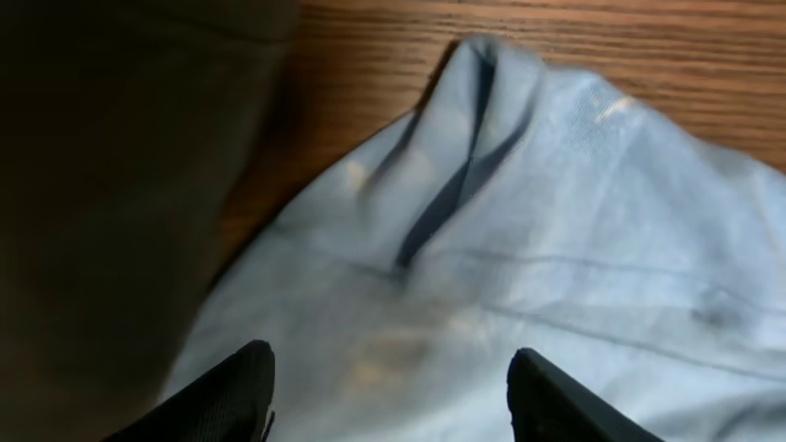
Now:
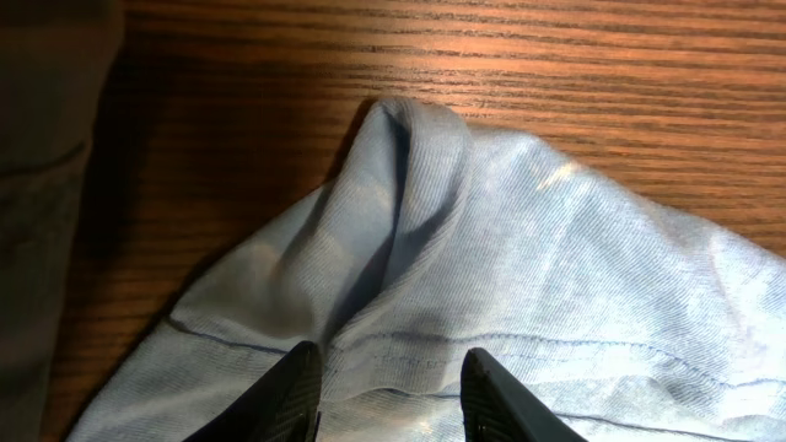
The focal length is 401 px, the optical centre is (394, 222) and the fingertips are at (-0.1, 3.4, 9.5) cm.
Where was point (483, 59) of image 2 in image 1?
[550, 10]
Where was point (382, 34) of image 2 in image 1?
out of view
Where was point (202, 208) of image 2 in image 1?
[306, 134]
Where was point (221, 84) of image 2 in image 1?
[335, 27]
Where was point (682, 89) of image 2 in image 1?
[728, 37]
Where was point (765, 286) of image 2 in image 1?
out of view
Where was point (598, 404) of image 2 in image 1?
[641, 331]
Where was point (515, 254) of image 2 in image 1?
[573, 182]
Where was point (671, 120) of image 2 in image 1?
[717, 66]
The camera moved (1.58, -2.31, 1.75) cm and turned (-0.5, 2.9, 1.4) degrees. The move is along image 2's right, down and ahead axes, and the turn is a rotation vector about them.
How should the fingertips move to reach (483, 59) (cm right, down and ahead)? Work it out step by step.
Match in image 1: (550, 10)
Lens distortion: small
Corrected for the turn = (550, 10) rotated by (0.5, -2.9, -1.4) degrees = (523, 6)
Shift in y = 6 - 59 = -53 px
Pixels from centre = 6 - 222 = -216 px
Depth = (focal length * move down - pixels from centre * move ahead) / shift = (401 * (-2.31) - (-216) * 1.75) / (-53) = (-926.31 - (-378)) / (-53) = -548.31 / (-53) = 10.3 cm
Right of the camera = (x - centre x) * depth / focal length = (483 - 394) * 10.3 / 401 = 2.3 cm
Down from the camera = (y - centre y) * depth / focal length = (59 - 222) * 10.3 / 401 = -4.2 cm
From the fingertips = (right, down, depth) - fingertips = (2.3, -4.2, 10.3) - (-0.1, 3.4, 9.5) = (2.4, -7.6, 0.8) cm
Would closing now pinch that exact spot? no
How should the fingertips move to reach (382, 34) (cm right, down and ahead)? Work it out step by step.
Match in image 1: out of view, so can't triangulate
Depth by eye ≈ 9.2 cm
Right of the camera = (x - centre x) * depth / focal length = (382 - 394) * 9.2 / 401 = -0.3 cm
Down from the camera = (y - centre y) * depth / focal length = (34 - 222) * 9.2 / 401 = -4.3 cm
From the fingertips = (right, down, depth) - fingertips = (-0.3, -4.3, 9.2) - (-0.1, 3.4, 9.5) = (-0.2, -7.7, -0.3) cm
Would closing now pinch that exact spot? no
